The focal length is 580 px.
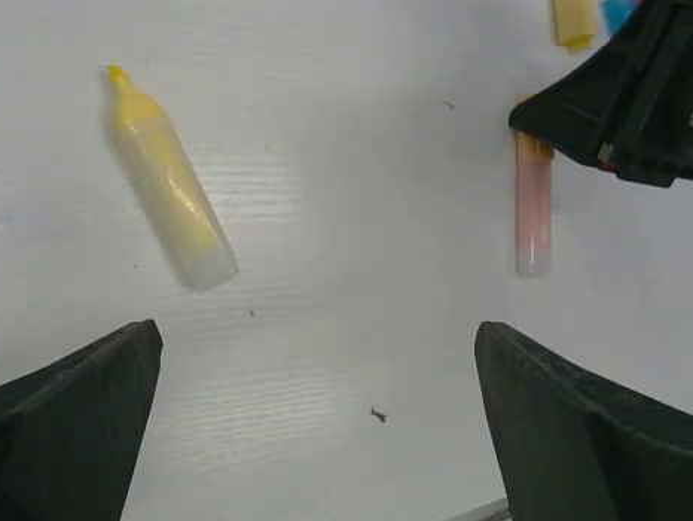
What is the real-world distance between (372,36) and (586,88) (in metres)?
0.122

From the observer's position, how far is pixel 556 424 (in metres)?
0.097

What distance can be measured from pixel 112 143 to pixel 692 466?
0.243 metres

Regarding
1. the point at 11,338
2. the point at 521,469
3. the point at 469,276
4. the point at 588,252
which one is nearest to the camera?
the point at 521,469

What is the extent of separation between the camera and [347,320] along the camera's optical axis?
305 millimetres

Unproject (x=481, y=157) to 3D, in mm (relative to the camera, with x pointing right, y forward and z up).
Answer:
(83, 360, 63)

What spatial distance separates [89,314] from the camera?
24.1 cm

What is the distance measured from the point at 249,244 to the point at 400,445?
0.461 feet

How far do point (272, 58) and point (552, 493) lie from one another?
0.246 meters

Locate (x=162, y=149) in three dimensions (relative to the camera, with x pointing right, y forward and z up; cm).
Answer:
(-7.8, 24.7, 4.7)

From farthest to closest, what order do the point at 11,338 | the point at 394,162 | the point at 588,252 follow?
the point at 588,252
the point at 394,162
the point at 11,338

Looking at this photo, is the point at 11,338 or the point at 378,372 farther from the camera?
the point at 378,372

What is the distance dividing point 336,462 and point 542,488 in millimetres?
209

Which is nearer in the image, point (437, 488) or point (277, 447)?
point (277, 447)

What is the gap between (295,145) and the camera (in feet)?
0.962

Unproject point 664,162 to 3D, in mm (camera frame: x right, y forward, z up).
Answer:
(169, 310, 52)

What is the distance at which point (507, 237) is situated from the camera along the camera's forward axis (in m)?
0.369

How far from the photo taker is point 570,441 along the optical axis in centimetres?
9.1

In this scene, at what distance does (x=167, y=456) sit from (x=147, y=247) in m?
0.093

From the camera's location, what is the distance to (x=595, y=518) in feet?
0.270

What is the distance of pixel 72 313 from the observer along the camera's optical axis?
0.237m

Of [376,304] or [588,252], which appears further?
[588,252]

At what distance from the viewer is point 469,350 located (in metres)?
0.349
